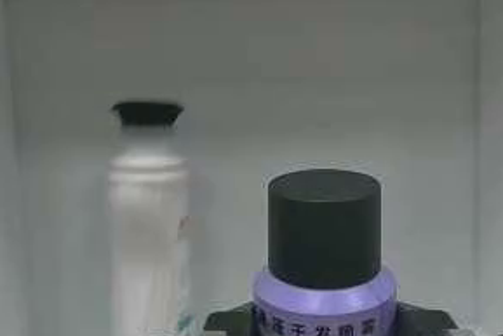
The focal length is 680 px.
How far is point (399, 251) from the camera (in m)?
0.399
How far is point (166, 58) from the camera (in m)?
0.363
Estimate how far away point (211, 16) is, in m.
0.365
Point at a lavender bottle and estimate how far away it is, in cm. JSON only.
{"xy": [326, 295], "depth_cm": 19.4}
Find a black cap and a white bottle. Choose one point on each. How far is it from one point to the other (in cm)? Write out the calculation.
Black cap: at (326, 211), depth ≈ 19.0 cm
White bottle: at (147, 178), depth ≈ 31.5 cm
Gap in the image plane ≈ 7.7 cm
Depth gap = 31.5 - 19.0 = 12.5 cm
Total distance = √(gap in the image plane² + depth gap²) = √(7.7² + 12.5²) = 14.7 cm
